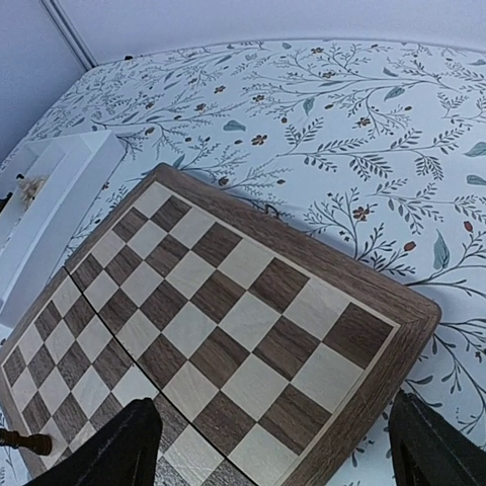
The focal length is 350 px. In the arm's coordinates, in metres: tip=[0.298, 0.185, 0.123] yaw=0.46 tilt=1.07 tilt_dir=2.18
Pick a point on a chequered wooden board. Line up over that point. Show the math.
Chequered wooden board: at (251, 353)
Where the gripper would land: (317, 431)
Offset right in the picture ≈ -0.036 m
Offset up in the picture ≈ 0.048 m
Picture right, in the arm's axes = (cos(yaw), sin(yaw)) = (cos(0.46), sin(0.46)) = (0.896, 0.444)
Picture up, in the arm's axes = (-sin(yaw), cos(yaw)) = (-0.444, 0.896)
Move = offset right * picture right + offset up * picture up = -0.036 * (0.896, 0.444) + 0.048 * (-0.444, 0.896) = (-0.054, 0.027) m
Goal = tip + move = (0.298, 0.185) + (-0.054, 0.027) = (0.244, 0.212) m
Distance to move = sqrt((-0.054)^2 + 0.027^2) = 0.060 m
Lined up before the move (within 0.02 m)? 0.060 >= 0.02, so no
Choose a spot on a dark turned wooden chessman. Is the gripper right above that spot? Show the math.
Dark turned wooden chessman: at (39, 442)
Where the gripper would land: (317, 431)
Offset right in the picture ≈ -0.202 m
Offset up in the picture ≈ -0.024 m
Picture right, in the arm's axes = (cos(yaw), sin(yaw)) = (cos(0.46), sin(0.46)) = (0.896, 0.444)
Picture up, in the arm's axes = (-sin(yaw), cos(yaw)) = (-0.444, 0.896)
Move = offset right * picture right + offset up * picture up = -0.202 * (0.896, 0.444) + (-0.024) * (-0.444, 0.896) = (-0.170, -0.111) m
Goal = tip + move = (0.298, 0.185) + (-0.170, -0.111) = (0.128, 0.074) m
Distance to move = sqrt((-0.170)^2 + (-0.111)^2) = 0.203 m
Lined up (within 0.02 m)? 0.203 >= 0.02, so no
